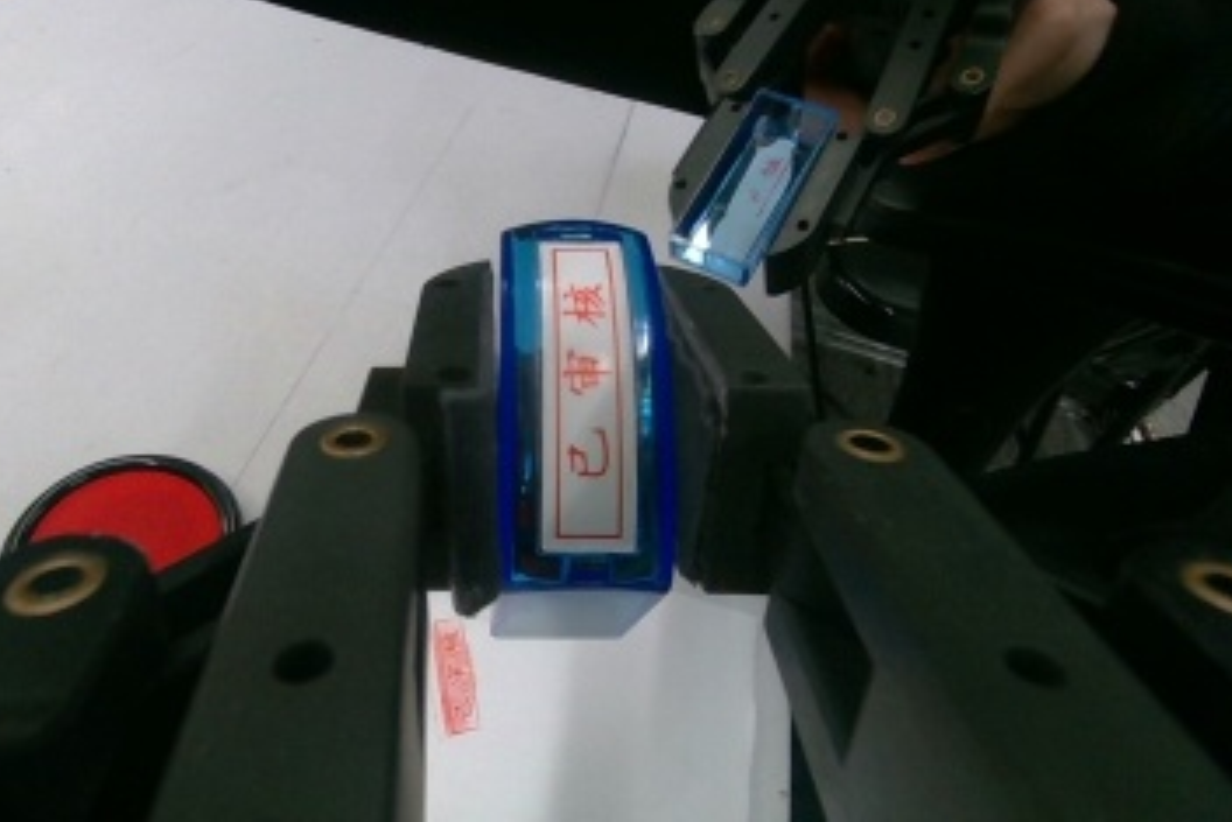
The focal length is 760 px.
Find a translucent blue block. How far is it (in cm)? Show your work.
Location: (726, 232)
Edges: (718, 163), (790, 206)
Apparent span = sqrt((790 - 718)**2 + (206 - 163)**2) = 84 px
Actual span ~ 2.2 cm
Distance = focal length * actual span / apparent span = 760 * 2.2 / 84 = 19.9 cm
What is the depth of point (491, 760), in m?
0.219
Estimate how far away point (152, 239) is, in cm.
34.0
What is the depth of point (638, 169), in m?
0.440
